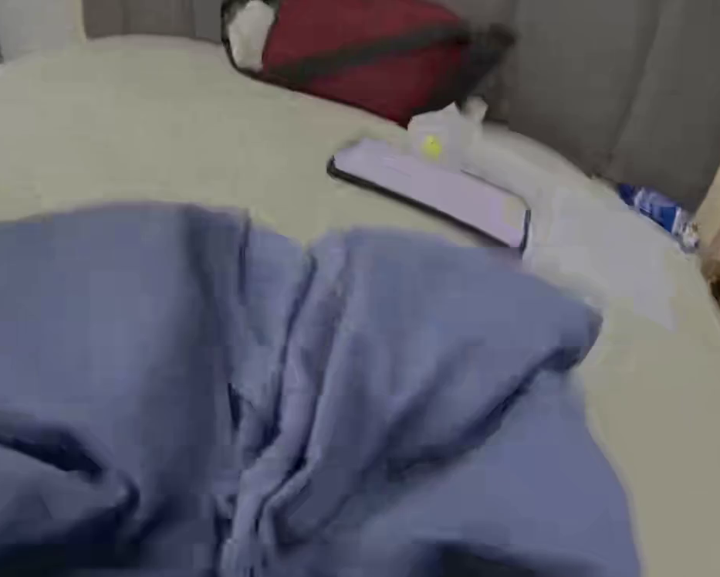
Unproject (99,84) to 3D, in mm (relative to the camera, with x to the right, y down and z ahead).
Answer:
(-276, -245, 405)

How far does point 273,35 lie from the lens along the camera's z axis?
0.488 metres

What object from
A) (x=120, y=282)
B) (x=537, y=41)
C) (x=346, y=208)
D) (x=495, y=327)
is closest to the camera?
(x=120, y=282)

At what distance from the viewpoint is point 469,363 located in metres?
0.171

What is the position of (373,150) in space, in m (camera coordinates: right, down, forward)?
(0.015, -0.114, 0.359)

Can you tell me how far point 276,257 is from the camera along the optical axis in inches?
7.36

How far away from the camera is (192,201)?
24.5 cm

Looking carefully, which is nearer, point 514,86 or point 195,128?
point 195,128

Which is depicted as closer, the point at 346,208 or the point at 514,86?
the point at 346,208

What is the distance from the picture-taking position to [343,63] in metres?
0.461

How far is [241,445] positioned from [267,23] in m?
0.542

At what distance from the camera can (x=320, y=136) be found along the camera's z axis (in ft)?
1.217

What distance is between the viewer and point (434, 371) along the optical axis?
0.163 m

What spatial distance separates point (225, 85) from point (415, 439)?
1.447 ft

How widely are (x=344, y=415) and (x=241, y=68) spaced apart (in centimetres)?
52.0

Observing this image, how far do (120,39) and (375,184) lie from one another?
0.648 m

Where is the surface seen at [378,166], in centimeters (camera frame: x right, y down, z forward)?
(1.7, -9.4, 33.6)

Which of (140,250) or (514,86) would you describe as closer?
(140,250)

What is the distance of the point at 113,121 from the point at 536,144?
0.466 m

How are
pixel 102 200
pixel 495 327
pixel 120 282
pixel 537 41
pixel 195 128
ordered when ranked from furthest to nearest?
1. pixel 537 41
2. pixel 195 128
3. pixel 102 200
4. pixel 495 327
5. pixel 120 282

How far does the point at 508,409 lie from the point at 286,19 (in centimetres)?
50.2

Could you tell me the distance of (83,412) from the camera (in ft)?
0.366

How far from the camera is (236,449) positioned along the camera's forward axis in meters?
0.142
